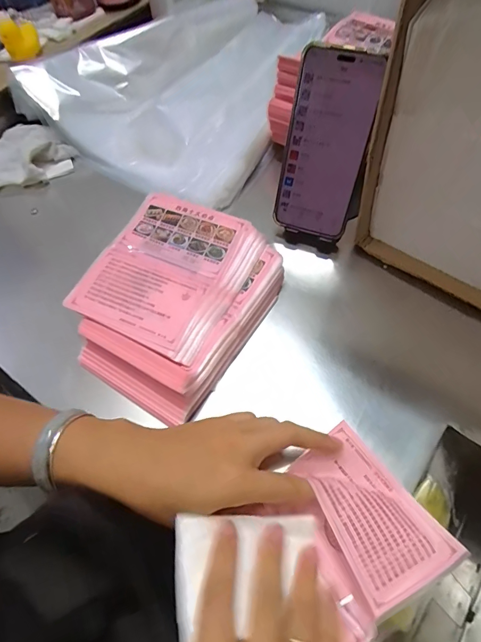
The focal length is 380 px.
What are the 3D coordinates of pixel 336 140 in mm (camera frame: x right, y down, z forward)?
(90, -170, 356)

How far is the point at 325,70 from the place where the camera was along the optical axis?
1.080 ft

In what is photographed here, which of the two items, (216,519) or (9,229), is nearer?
(216,519)

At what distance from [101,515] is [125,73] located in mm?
571

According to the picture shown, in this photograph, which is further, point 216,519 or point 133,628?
point 133,628

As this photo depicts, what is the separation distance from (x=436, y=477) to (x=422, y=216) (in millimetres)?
227

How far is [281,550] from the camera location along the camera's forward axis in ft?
0.83

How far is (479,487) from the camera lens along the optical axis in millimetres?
422

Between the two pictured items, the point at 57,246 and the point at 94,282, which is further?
the point at 57,246

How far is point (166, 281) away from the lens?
1.165ft

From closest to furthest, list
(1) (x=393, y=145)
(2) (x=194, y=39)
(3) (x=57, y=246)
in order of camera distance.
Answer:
(1) (x=393, y=145)
(2) (x=194, y=39)
(3) (x=57, y=246)

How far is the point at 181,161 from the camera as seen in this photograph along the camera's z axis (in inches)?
19.08

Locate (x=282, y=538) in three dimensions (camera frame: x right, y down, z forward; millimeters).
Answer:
(29, 148, 258)

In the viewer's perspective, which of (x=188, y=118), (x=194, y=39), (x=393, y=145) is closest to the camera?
(x=393, y=145)

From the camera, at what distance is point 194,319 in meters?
0.33

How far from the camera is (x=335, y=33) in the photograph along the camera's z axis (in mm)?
463

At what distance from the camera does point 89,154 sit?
50.3cm

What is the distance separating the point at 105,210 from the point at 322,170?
344 millimetres

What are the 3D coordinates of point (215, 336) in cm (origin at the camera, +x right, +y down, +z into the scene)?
(-2.2, 1.3, 33.3)

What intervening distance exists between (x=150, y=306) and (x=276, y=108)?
301 mm

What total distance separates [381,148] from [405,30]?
0.286ft

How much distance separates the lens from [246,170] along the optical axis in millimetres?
455

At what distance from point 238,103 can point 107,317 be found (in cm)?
36.0
